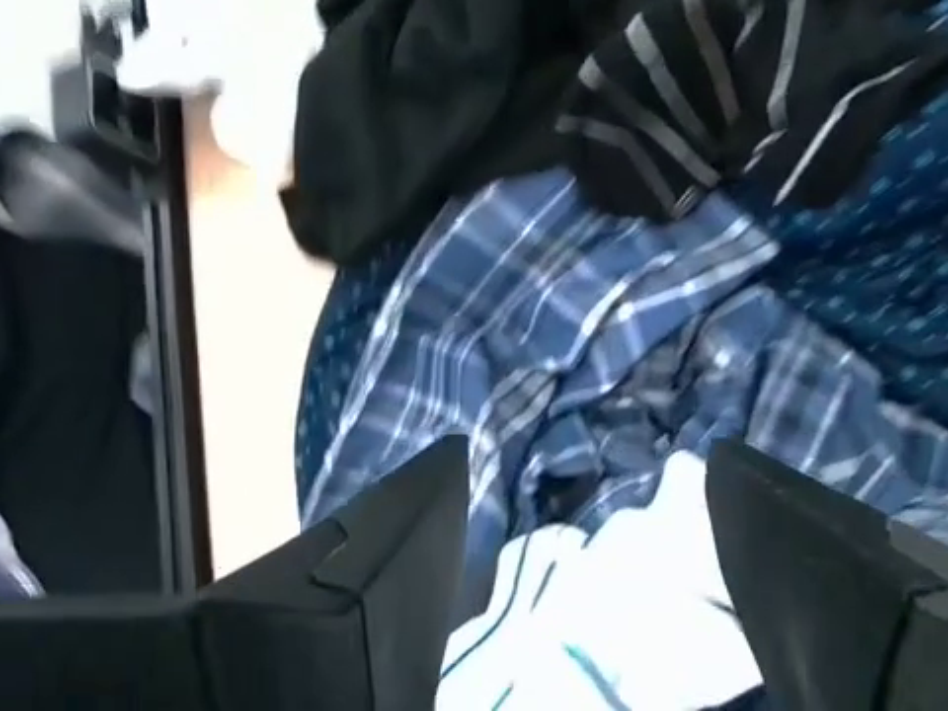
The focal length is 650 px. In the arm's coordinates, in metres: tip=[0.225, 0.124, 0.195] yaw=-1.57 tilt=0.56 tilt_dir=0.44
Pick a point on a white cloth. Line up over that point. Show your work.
White cloth: at (595, 605)
Going straight down, the gripper lands at: (652, 458)
Offset right in the picture ≈ -0.020 m
Offset up in the picture ≈ -0.052 m
Picture right, in the arm's axes = (cos(yaw), sin(yaw)) = (cos(-1.57), sin(-1.57)) = (0.001, -1.000)
Picture up, in the arm's axes = (-sin(yaw), cos(yaw)) = (1.000, 0.001)
Move = offset right · picture right + offset up · picture up = -0.020 · (0.001, -1.000) + (-0.052) · (1.000, 0.001) = (-0.052, 0.020) m
Target = tip + move = (0.225, 0.124) + (-0.052, 0.020) = (0.173, 0.144) m
Length of the move = √((-0.052)² + 0.020²) = 0.056 m
Lined up already (within 0.02 m)? 0.056 ≥ 0.02, so no
